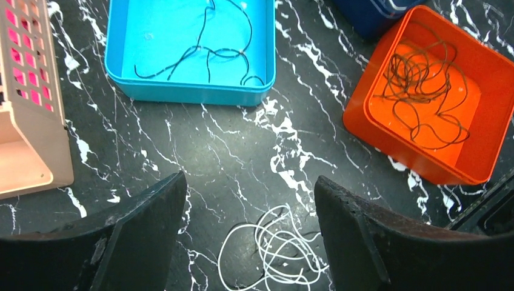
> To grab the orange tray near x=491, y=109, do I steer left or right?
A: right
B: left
A
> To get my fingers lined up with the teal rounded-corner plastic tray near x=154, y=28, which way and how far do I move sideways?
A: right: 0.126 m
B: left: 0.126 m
B
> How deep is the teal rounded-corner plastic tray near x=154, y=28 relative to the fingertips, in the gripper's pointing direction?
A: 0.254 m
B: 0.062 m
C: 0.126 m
A
